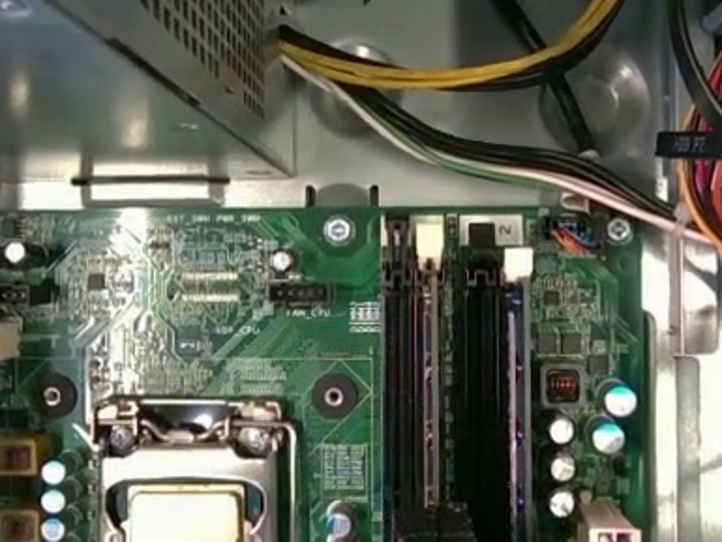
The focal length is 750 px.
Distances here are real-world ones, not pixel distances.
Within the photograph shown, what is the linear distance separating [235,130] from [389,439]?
8.7 cm

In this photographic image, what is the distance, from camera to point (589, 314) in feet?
0.623

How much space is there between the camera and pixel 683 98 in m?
0.192

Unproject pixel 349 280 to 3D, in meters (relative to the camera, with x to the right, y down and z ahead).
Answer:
(-0.003, 0.002, 0.195)

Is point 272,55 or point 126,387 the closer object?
point 272,55

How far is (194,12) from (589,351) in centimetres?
12.8

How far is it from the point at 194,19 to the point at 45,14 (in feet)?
0.147

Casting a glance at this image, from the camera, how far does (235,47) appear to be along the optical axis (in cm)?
14.1

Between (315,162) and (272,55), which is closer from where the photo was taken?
(272,55)

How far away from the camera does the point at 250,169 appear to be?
0.186 meters

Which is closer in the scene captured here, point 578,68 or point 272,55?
point 272,55

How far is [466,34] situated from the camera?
20.1 cm

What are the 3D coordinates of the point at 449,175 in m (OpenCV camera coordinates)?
(0.024, -0.026, 0.198)

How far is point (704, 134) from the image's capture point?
0.158 m

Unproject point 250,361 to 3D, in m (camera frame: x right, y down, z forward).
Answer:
(-0.029, 0.023, 0.196)

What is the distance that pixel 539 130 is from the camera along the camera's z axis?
0.649 ft

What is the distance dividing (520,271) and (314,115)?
0.236 feet

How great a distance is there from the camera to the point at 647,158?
194 mm

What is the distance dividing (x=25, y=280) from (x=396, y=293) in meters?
0.100

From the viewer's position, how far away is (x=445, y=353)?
0.185 metres

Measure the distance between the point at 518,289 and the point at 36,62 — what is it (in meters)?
0.119
